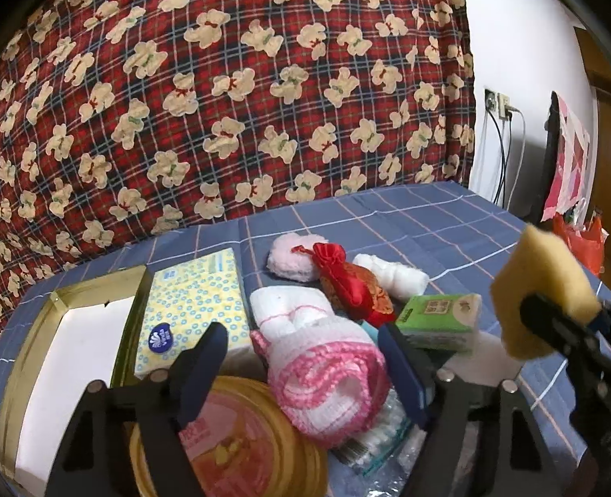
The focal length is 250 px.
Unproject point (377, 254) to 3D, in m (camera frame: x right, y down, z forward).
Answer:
(0.093, 0.007, 0.308)

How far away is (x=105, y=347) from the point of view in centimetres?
18.4

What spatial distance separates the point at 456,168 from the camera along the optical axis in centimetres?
53.1

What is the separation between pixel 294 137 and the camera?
421 mm

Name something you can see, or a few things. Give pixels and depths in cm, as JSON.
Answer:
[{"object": "white rolled cloth", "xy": [392, 276], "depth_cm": 22.7}, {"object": "yellow tissue pack", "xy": [192, 308], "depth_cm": 16.9}, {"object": "red plaid cloth", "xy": [228, 108], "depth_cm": 34.5}, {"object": "round gold tin", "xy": [244, 448], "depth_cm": 8.5}, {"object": "red satin pouch", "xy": [348, 284], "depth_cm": 17.3}, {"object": "table", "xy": [408, 224], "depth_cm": 37.3}]

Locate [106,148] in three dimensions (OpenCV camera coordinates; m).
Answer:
(-0.332, -0.175, 0.285)

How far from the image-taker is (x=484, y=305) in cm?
20.7

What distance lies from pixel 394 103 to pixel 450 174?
0.260 meters

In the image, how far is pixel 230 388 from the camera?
115 millimetres

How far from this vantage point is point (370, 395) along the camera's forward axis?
0.306ft

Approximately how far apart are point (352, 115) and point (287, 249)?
328mm

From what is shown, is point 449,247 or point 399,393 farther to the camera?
point 449,247

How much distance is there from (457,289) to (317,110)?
37.9cm

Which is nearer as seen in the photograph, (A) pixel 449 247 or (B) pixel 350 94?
(A) pixel 449 247

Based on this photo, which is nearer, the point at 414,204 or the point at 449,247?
the point at 449,247

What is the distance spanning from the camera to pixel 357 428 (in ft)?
0.298

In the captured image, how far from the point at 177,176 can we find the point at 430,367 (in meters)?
0.435

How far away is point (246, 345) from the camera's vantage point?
0.144 m
